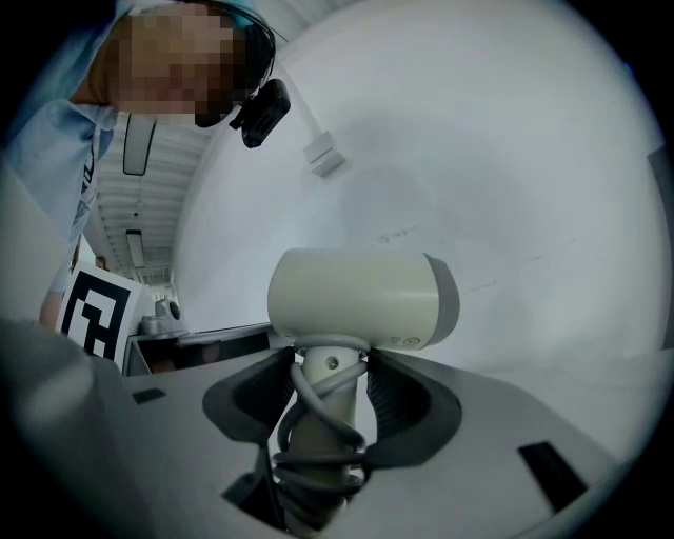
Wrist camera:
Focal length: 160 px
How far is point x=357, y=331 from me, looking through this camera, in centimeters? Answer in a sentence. The depth of point x=357, y=331 is 8.9 centimetres.
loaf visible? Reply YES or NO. NO
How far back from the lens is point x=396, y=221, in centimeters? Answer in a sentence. The scene depth at point x=396, y=221 is 29.8 centimetres.
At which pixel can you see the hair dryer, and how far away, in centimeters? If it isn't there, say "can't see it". x=357, y=300, 8.8 centimetres
